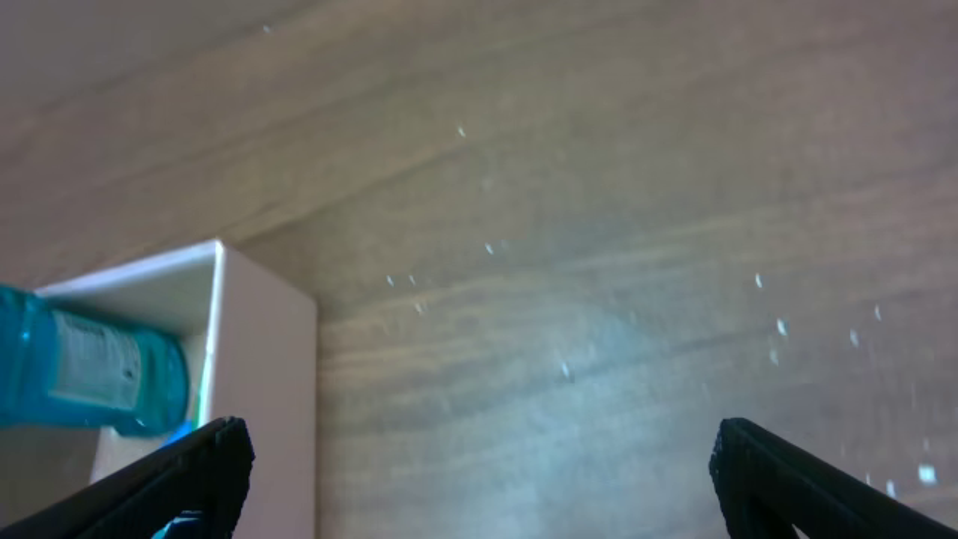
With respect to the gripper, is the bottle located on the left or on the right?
Left.
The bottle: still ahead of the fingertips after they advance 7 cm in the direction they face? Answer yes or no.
Yes.
